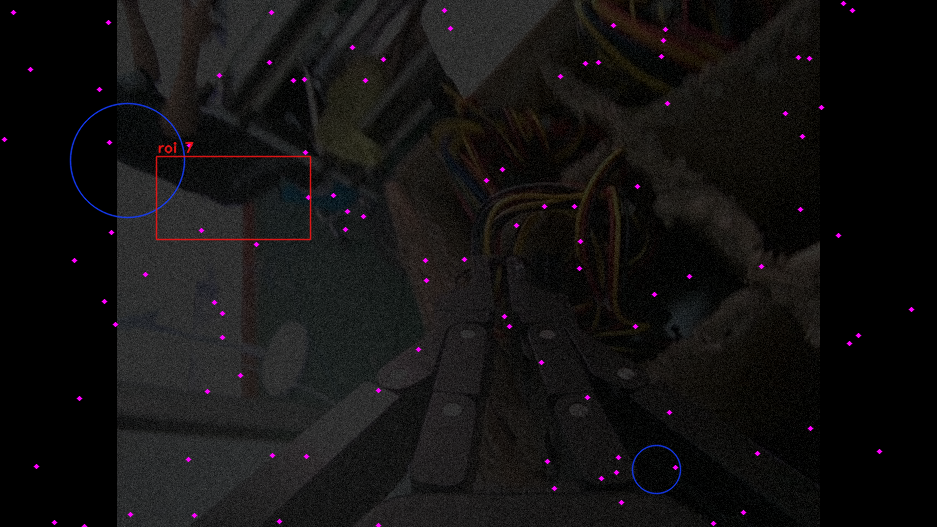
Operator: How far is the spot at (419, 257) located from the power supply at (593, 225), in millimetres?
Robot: 83
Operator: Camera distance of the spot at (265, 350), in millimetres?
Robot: 2536
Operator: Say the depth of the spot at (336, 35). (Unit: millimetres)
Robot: 1996
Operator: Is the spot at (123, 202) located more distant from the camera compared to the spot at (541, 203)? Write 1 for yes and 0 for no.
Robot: 1
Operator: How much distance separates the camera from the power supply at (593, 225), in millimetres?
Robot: 200
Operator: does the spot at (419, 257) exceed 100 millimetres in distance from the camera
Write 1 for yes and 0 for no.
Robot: 1
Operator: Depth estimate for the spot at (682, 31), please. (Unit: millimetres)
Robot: 198
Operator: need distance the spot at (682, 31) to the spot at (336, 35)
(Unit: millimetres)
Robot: 2092
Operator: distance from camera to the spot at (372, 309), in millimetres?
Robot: 2016
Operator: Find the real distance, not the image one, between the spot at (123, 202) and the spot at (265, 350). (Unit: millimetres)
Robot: 1191
